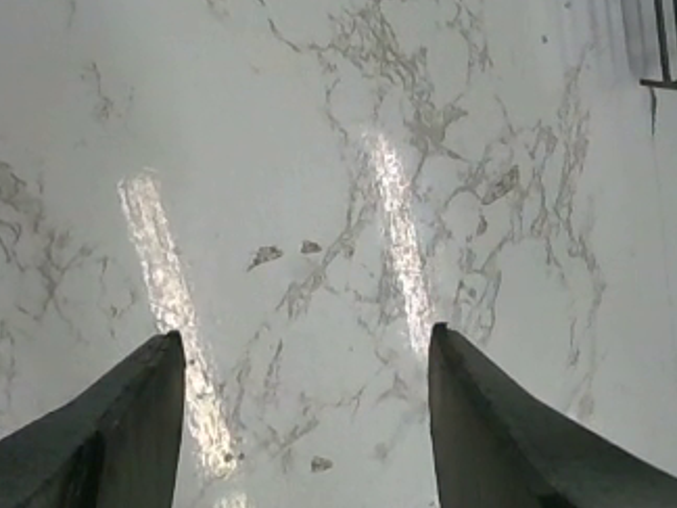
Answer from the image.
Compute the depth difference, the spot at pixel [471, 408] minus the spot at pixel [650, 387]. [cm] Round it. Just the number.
-36
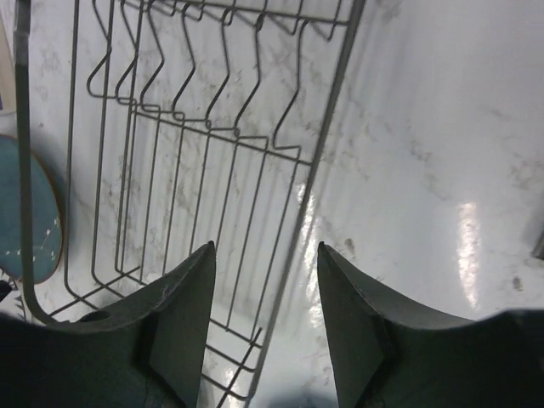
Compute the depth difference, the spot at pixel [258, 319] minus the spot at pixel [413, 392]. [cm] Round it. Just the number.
30
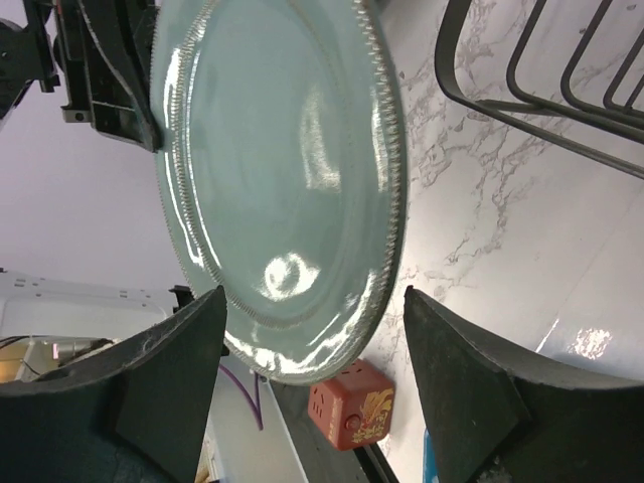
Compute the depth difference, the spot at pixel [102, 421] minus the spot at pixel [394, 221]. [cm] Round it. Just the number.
-6
